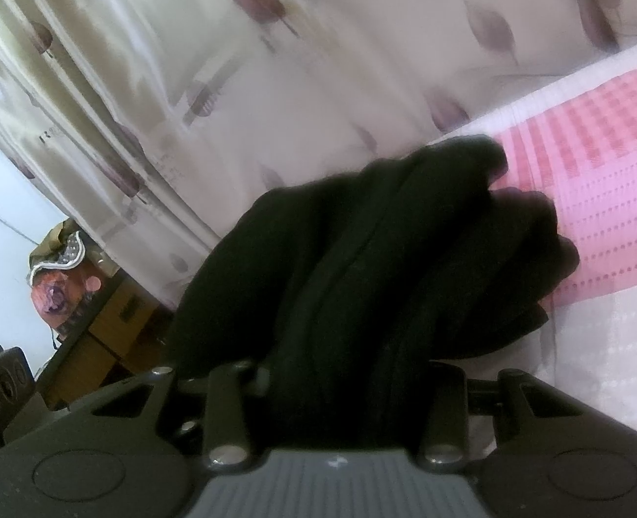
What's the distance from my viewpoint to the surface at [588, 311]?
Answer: About 16.6 centimetres.
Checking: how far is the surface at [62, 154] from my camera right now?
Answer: About 92.9 centimetres.
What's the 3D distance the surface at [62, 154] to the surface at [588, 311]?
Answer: About 129.4 centimetres.
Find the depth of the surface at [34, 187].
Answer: About 111.7 centimetres.
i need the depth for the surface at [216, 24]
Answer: About 50.7 centimetres.
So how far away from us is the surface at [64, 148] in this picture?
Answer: About 91.3 centimetres.
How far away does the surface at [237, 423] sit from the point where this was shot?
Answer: About 6.5 centimetres.
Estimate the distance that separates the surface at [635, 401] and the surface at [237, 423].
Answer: About 17.1 centimetres.
